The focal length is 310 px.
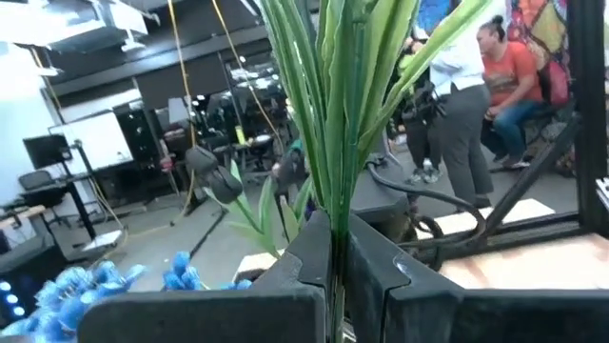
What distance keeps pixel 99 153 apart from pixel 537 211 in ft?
15.93

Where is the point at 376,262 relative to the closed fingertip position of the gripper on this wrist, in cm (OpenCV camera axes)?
(0.5, 0.1, -4.0)

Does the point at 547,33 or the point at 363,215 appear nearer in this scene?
the point at 363,215

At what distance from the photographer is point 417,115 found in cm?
199.0

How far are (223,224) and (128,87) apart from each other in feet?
8.21

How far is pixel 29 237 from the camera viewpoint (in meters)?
3.03

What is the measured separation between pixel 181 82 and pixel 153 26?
0.84 meters

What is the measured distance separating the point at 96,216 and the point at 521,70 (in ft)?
18.34

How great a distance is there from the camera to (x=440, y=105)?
206.2 cm

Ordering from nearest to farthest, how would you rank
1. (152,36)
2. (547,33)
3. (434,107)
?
(434,107), (547,33), (152,36)

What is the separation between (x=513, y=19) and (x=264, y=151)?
3.31m

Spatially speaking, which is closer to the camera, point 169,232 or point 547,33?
point 547,33

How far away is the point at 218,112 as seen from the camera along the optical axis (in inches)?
179.51

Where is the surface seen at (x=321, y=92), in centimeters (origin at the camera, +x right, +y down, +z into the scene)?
(0.4, -2.5, 9.5)

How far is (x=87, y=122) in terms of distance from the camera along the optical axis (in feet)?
13.41

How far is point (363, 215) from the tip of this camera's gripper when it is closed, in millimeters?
191

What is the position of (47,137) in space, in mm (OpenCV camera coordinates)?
(-2769, -392, 3236)

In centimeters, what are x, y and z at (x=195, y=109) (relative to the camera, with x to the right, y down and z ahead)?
(-165.8, -96.8, 454.4)

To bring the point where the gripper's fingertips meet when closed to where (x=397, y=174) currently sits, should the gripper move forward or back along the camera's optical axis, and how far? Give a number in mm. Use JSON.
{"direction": "forward", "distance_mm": 200}

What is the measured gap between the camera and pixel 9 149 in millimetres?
3741

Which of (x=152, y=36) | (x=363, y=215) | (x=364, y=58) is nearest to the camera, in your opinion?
(x=364, y=58)

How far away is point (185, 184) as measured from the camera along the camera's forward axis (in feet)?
15.65

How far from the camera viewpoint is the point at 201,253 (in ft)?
10.46

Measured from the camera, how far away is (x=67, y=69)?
164.66 inches

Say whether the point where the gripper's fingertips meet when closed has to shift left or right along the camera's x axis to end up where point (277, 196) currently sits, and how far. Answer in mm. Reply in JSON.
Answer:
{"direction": "left", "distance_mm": 50}

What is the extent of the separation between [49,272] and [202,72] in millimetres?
3062

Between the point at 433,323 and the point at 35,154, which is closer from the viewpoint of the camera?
the point at 433,323
